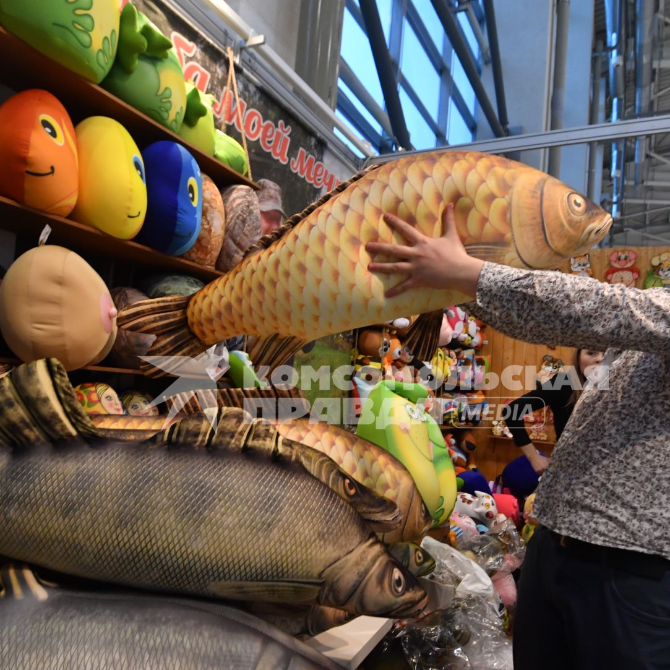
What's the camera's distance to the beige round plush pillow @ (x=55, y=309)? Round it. approx. 163 cm
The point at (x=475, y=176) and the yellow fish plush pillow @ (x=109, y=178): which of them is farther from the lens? the yellow fish plush pillow @ (x=109, y=178)
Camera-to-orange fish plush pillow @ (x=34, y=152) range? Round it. approx. 164 cm
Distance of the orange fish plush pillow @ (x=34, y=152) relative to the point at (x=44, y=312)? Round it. approx. 39 cm
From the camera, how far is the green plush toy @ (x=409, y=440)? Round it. approx. 138 cm
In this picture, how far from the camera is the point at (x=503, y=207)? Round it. approx. 105 cm
